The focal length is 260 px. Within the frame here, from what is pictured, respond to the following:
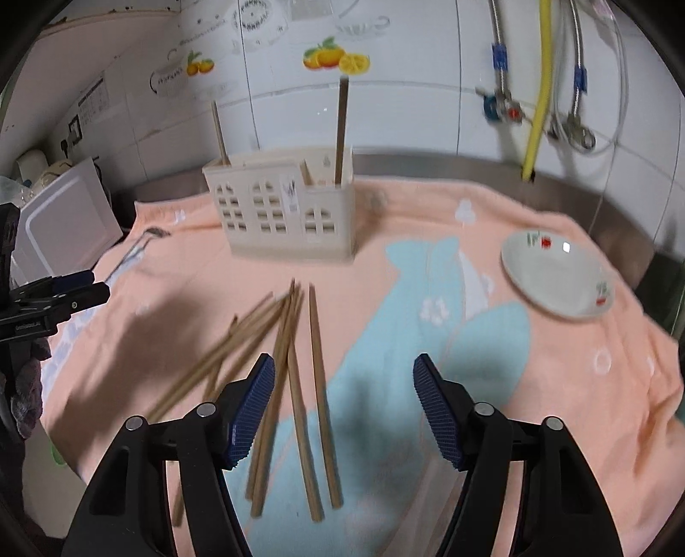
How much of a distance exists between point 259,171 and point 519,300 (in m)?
0.344

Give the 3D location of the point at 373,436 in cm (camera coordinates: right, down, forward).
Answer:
(2.5, 11.3, 18.4)

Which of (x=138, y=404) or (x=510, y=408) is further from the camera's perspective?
(x=138, y=404)

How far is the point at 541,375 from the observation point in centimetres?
19.3

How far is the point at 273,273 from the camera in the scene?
0.341 m

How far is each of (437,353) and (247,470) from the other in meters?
0.200

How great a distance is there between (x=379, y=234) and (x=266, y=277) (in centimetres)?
17.7

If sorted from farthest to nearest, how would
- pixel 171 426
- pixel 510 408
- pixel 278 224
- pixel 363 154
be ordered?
pixel 363 154, pixel 278 224, pixel 510 408, pixel 171 426

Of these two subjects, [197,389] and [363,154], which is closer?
[197,389]

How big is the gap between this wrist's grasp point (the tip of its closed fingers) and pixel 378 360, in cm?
11.5

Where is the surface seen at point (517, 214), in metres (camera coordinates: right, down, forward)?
(0.274, -0.119, 0.332)

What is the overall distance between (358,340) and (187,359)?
7.35 inches

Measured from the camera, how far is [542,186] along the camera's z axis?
0.311 metres

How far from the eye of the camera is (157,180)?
437 millimetres

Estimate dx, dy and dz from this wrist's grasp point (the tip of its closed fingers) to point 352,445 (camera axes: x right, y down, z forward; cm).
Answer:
(0.8, 8.3, 5.0)

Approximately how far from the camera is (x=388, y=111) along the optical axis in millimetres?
322

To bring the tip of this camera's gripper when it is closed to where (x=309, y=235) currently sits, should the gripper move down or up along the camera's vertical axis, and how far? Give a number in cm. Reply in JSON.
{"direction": "up", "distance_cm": 10.6}

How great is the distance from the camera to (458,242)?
363 mm

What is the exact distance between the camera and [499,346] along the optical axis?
0.229 m

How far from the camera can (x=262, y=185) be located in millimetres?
279

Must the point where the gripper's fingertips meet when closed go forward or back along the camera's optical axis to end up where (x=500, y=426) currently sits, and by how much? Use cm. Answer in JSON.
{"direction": "back", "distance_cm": 6.6}

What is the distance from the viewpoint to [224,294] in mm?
318

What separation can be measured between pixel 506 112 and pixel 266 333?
1.295 feet

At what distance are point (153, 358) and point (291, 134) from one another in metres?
0.386

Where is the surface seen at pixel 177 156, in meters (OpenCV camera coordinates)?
(-0.344, -0.281, 0.418)

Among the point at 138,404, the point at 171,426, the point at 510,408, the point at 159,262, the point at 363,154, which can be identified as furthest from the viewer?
the point at 159,262

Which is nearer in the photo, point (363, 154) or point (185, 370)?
point (185, 370)
